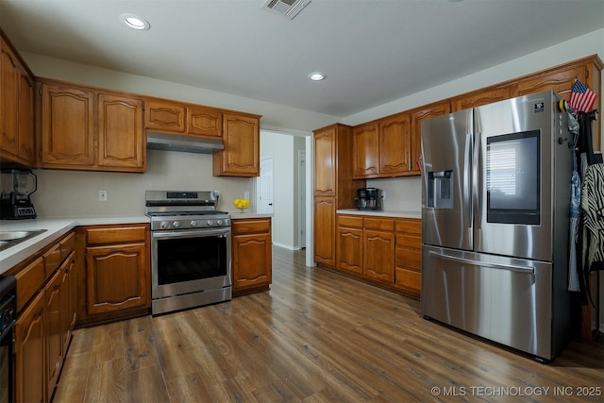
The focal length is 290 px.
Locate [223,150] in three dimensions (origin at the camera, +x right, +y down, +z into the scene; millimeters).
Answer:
(-951, -615, 3500)

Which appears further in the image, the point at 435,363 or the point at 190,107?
the point at 190,107

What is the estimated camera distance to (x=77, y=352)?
6.92ft

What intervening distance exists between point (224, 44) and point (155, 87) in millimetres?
1264

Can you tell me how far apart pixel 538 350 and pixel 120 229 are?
341 cm

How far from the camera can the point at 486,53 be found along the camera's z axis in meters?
2.82

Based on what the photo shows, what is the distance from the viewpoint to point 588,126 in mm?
2129

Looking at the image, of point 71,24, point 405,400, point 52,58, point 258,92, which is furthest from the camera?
point 258,92

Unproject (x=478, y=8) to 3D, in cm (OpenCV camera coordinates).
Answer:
(132, -144, 216)

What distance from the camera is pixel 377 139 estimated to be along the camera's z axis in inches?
158

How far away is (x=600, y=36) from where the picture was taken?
245 centimetres

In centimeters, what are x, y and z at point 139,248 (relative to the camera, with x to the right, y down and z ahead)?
(-152, 44, 271)

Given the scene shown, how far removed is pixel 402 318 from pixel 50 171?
3.69m

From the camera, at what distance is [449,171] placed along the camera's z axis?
2465mm

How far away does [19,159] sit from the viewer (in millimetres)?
2209

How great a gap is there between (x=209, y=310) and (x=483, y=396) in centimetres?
236

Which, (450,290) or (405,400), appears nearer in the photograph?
(405,400)

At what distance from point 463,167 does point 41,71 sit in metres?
4.03

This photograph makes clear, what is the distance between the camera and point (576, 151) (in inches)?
85.4

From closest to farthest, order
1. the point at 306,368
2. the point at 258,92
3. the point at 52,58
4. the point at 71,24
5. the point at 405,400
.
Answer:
the point at 405,400, the point at 306,368, the point at 71,24, the point at 52,58, the point at 258,92

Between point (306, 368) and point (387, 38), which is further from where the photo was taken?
point (387, 38)

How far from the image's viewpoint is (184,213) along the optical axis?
304 centimetres

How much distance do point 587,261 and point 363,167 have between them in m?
2.66
